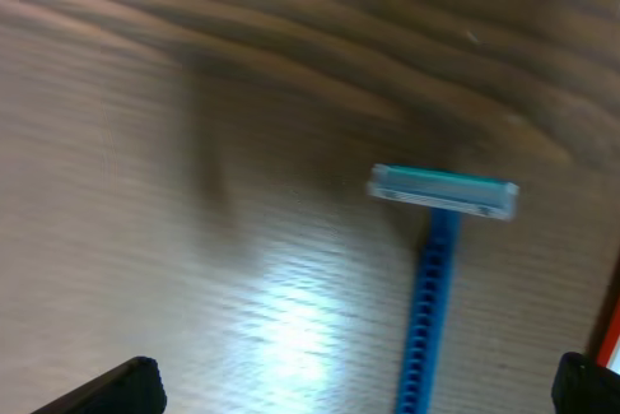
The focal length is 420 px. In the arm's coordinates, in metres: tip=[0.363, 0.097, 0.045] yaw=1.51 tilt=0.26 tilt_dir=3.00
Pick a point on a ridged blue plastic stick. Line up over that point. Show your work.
Ridged blue plastic stick: at (430, 291)
Spot straight below the gripper: (341, 290)
Offset right in the image: about 0.033 m
Offset up in the image: about 0.000 m
Image right, in the arm's axes = (cos(yaw), sin(yaw)) = (cos(1.51), sin(1.51)) = (0.061, 0.998)
Image up, in the arm's axes = (-sin(yaw), cos(yaw)) = (-0.998, 0.061)
Move = offset right * image right + offset up * image up = 0.033 * (0.061, 0.998) + 0.000 * (-0.998, 0.061) = (0.002, 0.033) m
New position = tip + move = (0.363, 0.097) + (0.002, 0.033) = (0.365, 0.130) m
Distance to move = sqrt(0.002^2 + 0.033^2) = 0.033 m
Lined up to begin with (within 0.02 m)? 0.033 >= 0.02, so no
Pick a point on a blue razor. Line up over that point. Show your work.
Blue razor: at (453, 192)
Spot straight below the gripper: (341, 290)
Offset right in the image: about 0.034 m
Offset up in the image: about 0.038 m
Image right, in the arm's axes = (cos(yaw), sin(yaw)) = (cos(1.51), sin(1.51)) = (0.061, 0.998)
Image up, in the arm's axes = (-sin(yaw), cos(yaw)) = (-0.998, 0.061)
Move = offset right * image right + offset up * image up = 0.034 * (0.061, 0.998) + 0.038 * (-0.998, 0.061) = (-0.036, 0.036) m
New position = tip + move = (0.363, 0.097) + (-0.036, 0.036) = (0.327, 0.133) m
Distance to move = sqrt((-0.036)^2 + 0.036^2) = 0.051 m
Lined up to begin with (within 0.02 m)? 0.051 >= 0.02, so no
